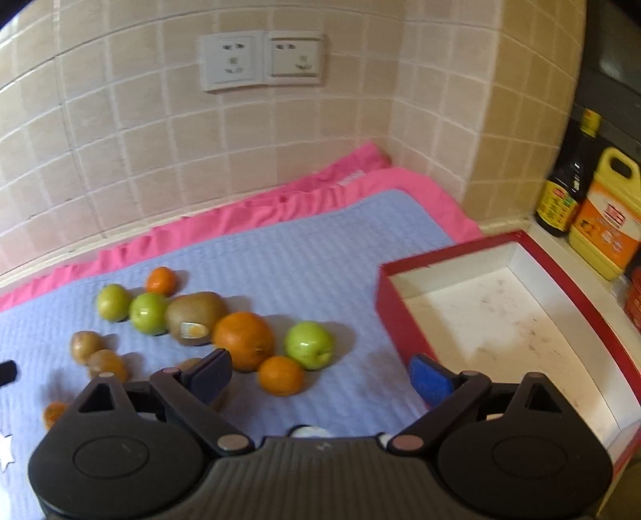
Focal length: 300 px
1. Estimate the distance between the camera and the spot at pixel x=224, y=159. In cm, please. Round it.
41
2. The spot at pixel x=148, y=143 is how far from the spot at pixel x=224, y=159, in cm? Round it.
12
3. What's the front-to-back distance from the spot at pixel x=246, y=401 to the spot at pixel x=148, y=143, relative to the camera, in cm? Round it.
7
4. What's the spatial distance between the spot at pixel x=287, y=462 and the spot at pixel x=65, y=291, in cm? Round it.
50
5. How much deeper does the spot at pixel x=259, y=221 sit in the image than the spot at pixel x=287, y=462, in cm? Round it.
40
